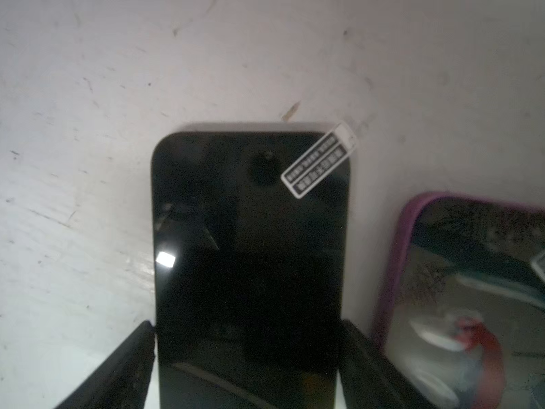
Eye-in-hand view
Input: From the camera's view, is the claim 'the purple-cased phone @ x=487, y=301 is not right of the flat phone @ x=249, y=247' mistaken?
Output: yes
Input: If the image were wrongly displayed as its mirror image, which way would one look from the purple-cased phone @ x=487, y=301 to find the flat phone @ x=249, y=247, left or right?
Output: right
